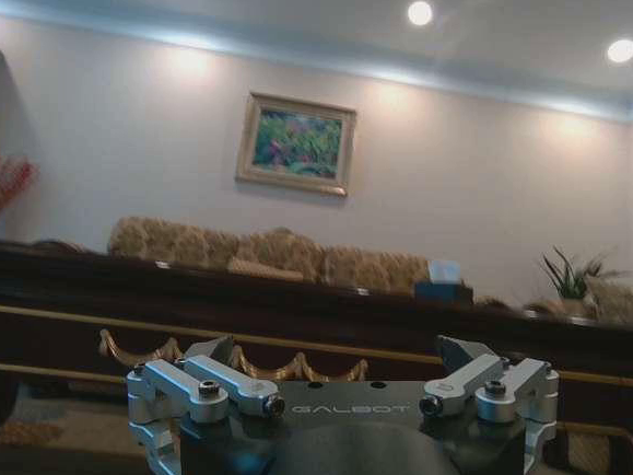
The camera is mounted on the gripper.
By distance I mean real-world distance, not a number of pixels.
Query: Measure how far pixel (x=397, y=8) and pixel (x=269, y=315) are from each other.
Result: Approximately 2.75 metres.
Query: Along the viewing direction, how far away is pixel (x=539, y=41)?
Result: Approximately 2.98 metres.
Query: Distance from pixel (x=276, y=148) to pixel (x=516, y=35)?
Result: Approximately 1.83 metres.
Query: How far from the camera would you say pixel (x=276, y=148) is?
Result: Approximately 3.05 metres.
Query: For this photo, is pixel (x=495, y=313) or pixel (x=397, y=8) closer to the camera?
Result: Pixel (x=495, y=313).
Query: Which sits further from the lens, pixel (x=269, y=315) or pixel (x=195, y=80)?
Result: Pixel (x=195, y=80).
